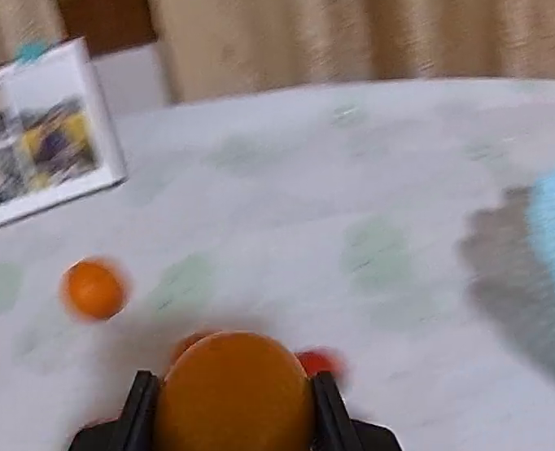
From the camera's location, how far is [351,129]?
458mm

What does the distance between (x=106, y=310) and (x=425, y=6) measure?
557 millimetres

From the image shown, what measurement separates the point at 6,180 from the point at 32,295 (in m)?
0.147

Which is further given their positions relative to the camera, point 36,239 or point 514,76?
point 514,76

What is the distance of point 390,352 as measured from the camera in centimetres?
24.2

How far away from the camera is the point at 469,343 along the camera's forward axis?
237 mm

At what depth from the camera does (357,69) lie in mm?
765

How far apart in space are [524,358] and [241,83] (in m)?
0.623

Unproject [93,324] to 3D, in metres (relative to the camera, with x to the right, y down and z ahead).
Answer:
(-0.113, 0.060, 0.289)

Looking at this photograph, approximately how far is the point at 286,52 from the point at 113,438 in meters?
0.653

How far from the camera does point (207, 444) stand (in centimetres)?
9.3

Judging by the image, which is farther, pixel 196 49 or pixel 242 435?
pixel 196 49

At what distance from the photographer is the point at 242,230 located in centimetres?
35.0

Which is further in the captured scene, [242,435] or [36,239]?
[36,239]

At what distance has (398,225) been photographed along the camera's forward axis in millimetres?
329

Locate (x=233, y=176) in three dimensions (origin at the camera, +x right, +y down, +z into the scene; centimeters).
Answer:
(-3.7, -4.2, 41.9)

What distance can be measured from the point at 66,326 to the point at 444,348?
224 mm

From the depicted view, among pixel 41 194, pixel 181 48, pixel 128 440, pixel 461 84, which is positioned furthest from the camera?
pixel 181 48

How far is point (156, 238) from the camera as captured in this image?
358mm

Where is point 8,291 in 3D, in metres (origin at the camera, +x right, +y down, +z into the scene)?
(-0.198, 0.046, 0.330)

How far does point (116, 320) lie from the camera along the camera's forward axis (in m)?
0.289

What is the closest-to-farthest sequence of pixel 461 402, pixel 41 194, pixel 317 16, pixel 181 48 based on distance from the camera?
pixel 461 402
pixel 41 194
pixel 317 16
pixel 181 48

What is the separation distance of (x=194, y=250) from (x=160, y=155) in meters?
0.172
